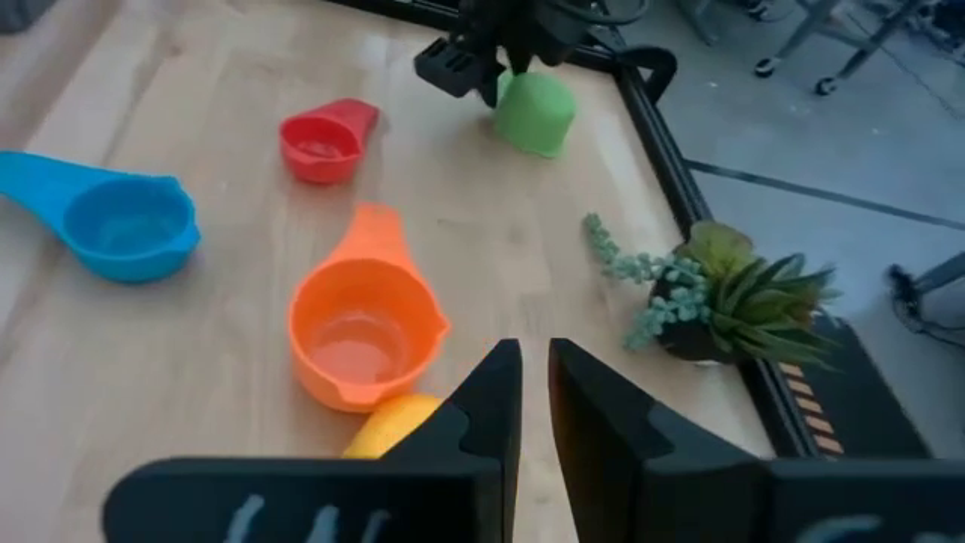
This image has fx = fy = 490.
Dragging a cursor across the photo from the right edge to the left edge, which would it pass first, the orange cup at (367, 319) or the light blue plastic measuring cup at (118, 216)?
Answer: the orange cup
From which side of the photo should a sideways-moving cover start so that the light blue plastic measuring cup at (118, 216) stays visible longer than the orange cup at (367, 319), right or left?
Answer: right
